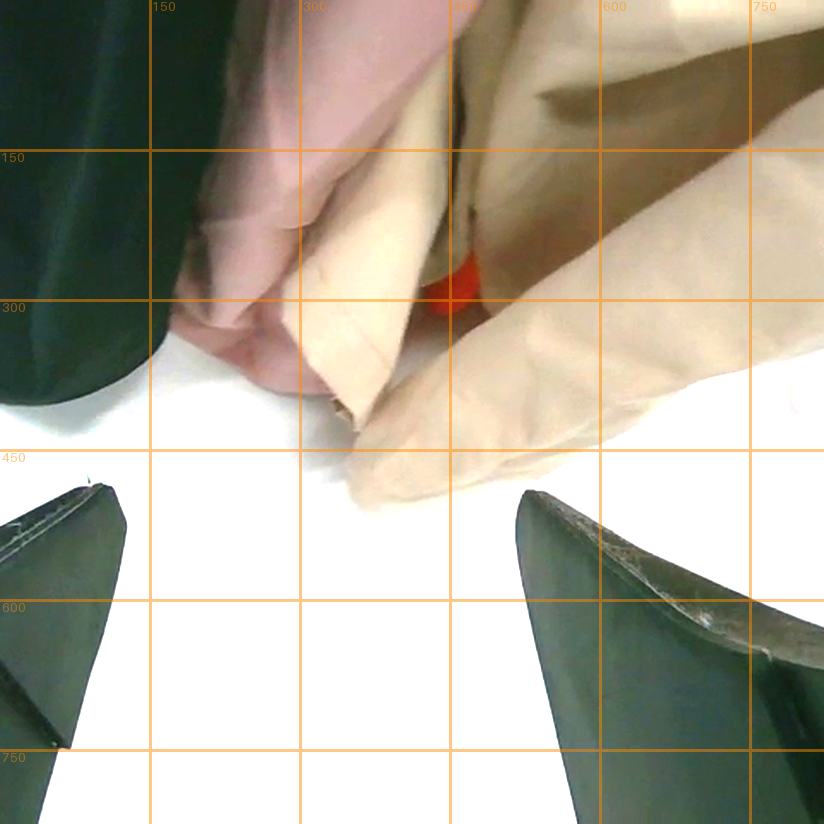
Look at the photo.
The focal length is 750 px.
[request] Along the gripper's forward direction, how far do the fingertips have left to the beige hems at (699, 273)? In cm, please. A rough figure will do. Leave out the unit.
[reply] 6
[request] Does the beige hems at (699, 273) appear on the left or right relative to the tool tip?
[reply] right
